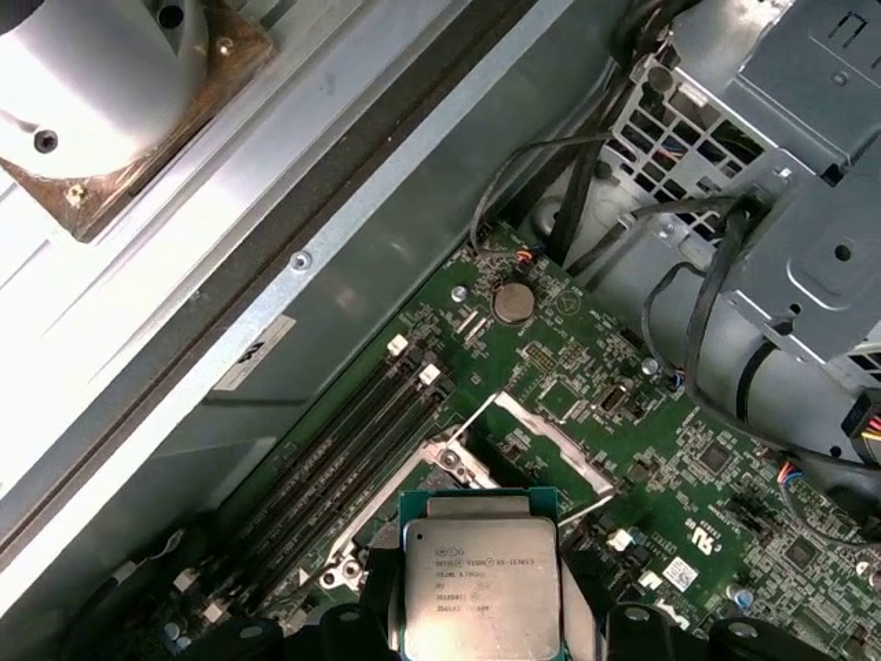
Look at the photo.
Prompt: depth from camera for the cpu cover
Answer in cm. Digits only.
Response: 26.4

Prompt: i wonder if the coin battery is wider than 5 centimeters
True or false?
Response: false

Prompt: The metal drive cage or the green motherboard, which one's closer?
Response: metal drive cage

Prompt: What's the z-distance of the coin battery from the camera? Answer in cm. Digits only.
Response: 26.9

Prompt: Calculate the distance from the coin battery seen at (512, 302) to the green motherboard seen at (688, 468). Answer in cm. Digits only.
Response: 11.7

